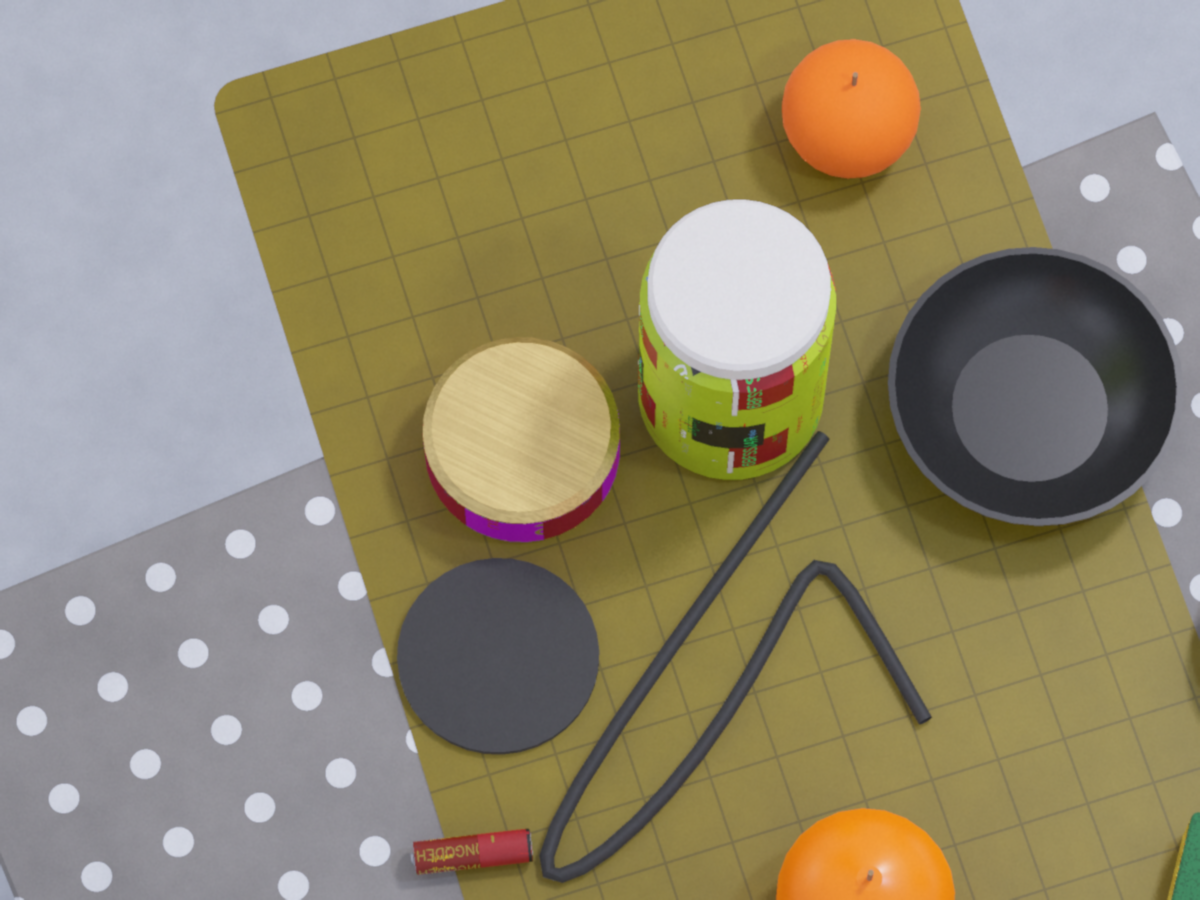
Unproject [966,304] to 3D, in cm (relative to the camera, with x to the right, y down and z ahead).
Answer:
(16.0, -6.4, 208.1)

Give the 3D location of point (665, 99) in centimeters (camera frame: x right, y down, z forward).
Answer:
(2.9, -15.7, 213.2)

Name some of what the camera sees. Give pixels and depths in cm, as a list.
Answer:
- jar [735, 339]: 194.6 cm
- battery [472, 851]: 200.6 cm

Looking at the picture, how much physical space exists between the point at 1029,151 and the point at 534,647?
2.918 ft

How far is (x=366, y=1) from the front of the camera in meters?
2.877

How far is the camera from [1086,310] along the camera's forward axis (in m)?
2.083

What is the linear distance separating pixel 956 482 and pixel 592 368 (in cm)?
16.5

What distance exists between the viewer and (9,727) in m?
2.039

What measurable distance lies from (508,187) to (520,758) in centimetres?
26.3

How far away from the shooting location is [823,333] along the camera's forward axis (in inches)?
77.40

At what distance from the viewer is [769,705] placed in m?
2.041

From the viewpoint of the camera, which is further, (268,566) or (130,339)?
(130,339)

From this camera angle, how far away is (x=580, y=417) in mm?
2046

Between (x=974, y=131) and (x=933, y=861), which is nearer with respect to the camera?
(x=933, y=861)

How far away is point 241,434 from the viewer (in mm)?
2788

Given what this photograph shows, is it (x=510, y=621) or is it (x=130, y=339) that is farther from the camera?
(x=130, y=339)

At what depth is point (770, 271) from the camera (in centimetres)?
195.6

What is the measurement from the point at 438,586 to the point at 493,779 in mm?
89
